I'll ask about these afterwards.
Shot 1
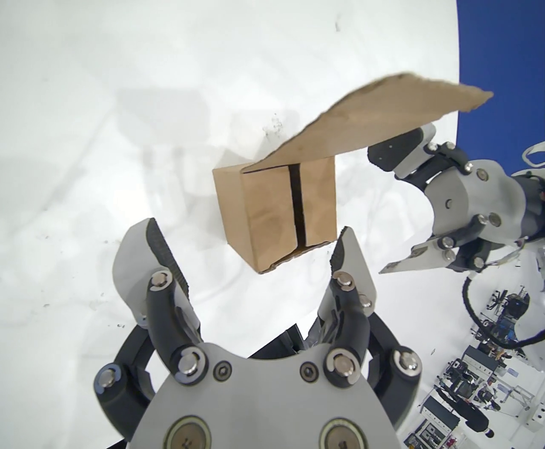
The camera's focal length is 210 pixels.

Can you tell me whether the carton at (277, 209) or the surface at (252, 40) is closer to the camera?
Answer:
carton at (277, 209)
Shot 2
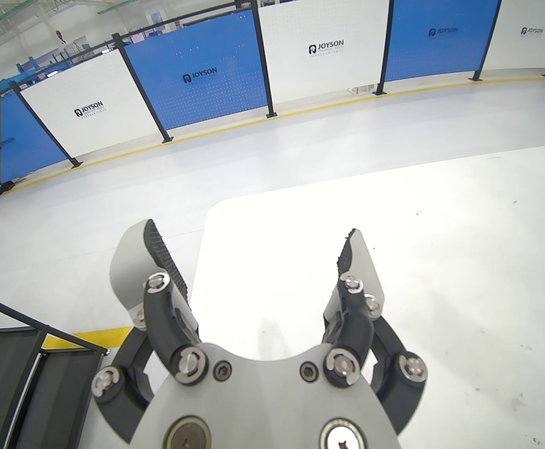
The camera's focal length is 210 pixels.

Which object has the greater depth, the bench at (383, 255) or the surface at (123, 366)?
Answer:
bench at (383, 255)
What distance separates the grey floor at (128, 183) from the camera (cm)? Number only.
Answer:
220.0
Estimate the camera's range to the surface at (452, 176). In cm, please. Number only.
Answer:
38.8
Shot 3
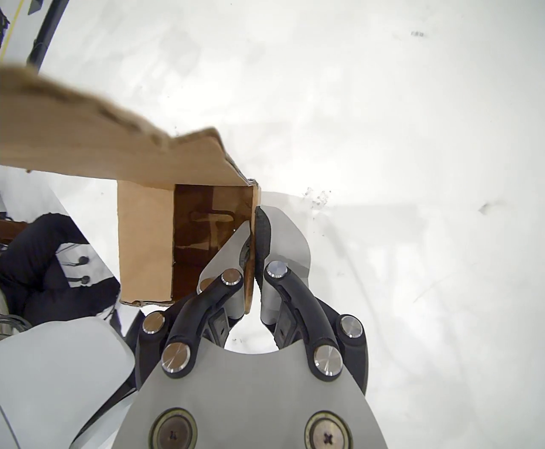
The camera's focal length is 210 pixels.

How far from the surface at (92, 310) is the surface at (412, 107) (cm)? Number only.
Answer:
102.8
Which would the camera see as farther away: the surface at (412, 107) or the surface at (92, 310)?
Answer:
surface at (92, 310)
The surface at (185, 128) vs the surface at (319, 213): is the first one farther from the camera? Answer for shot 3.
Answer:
Yes.
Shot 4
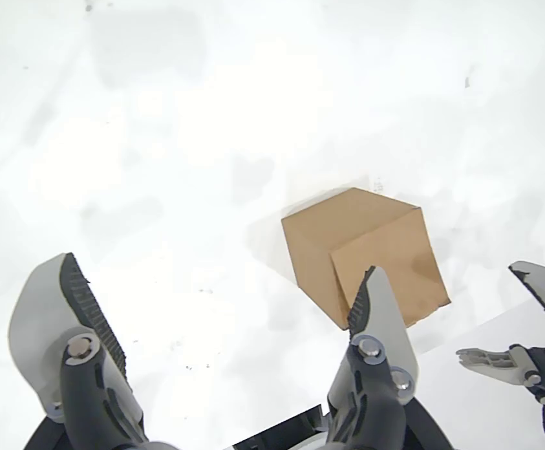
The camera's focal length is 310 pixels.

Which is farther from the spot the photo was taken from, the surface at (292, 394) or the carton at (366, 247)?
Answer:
surface at (292, 394)
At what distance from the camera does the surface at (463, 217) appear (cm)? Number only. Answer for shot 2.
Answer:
31.7
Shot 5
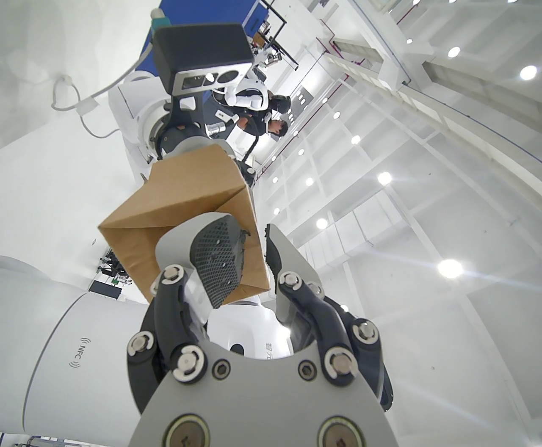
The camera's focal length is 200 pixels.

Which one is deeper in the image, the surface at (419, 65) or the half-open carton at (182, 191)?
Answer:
surface at (419, 65)
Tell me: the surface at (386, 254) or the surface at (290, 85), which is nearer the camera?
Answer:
surface at (386, 254)
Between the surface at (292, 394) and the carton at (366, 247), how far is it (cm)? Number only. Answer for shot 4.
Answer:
25.2
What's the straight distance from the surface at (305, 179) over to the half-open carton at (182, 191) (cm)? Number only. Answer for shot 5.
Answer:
738.0
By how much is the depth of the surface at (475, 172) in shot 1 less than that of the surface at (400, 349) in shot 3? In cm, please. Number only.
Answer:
2.5
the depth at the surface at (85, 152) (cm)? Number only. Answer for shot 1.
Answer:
15.1
